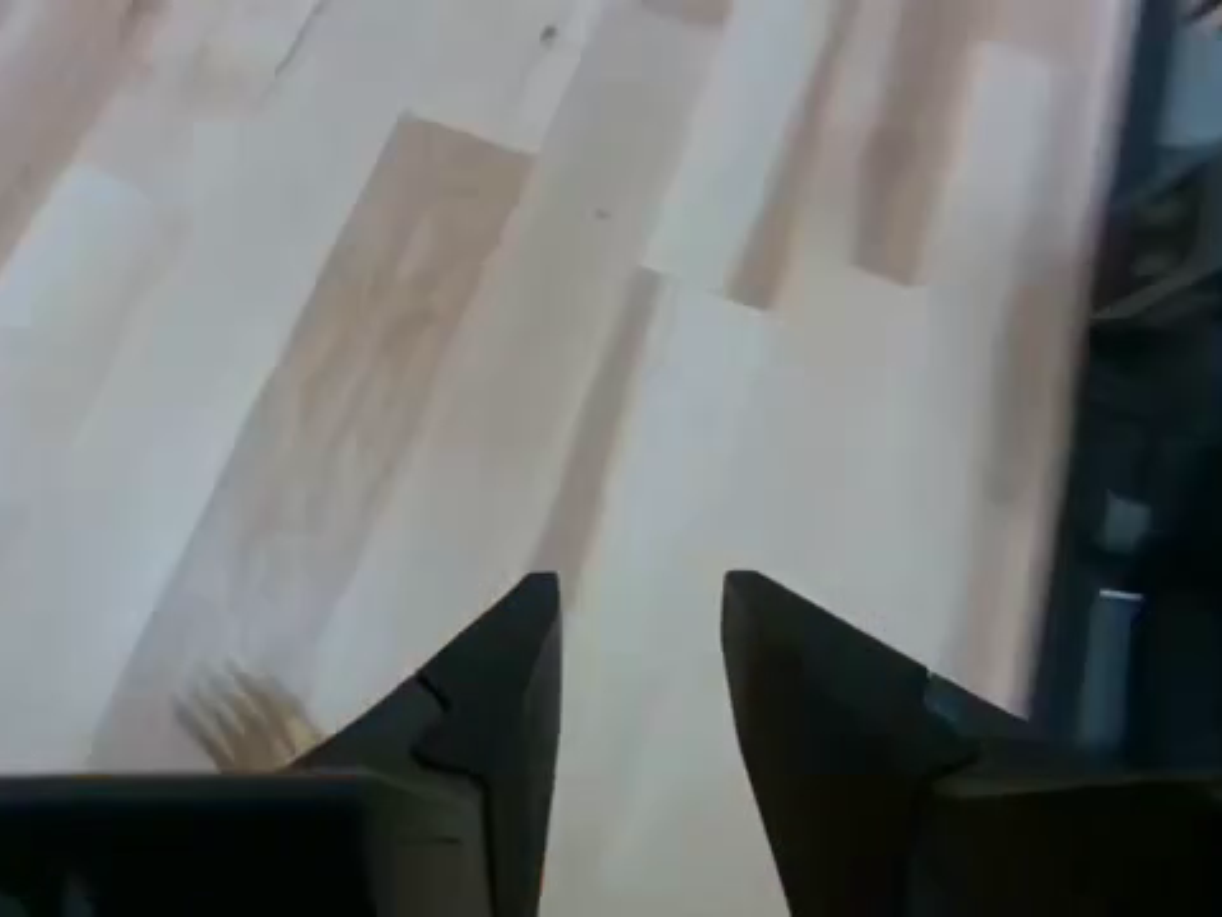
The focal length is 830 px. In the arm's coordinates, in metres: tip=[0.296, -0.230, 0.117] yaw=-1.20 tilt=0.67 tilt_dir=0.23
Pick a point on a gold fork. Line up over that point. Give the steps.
Gold fork: pixel (240, 714)
Spot straight below the gripper: (557, 674)
Error right in the picture: about -0.083 m
Error up in the picture: about -0.011 m
Picture right, in the arm's axes = (cos(yaw), sin(yaw)) = (cos(-1.20), sin(-1.20)) = (0.362, -0.932)
Picture up, in the arm's axes = (-sin(yaw), cos(yaw)) = (0.932, 0.362)
Move = error right * picture right + error up * picture up = -0.083 * (0.362, -0.932) + (-0.011) * (0.932, 0.362) = (-0.040, 0.073) m
New position = tip + move = (0.296, -0.230) + (-0.040, 0.073) = (0.256, -0.157) m
Length of the move = sqrt((-0.040)^2 + 0.073^2) = 0.083 m
Already lined up (within 0.02 m)? 0.083 >= 0.02, so no
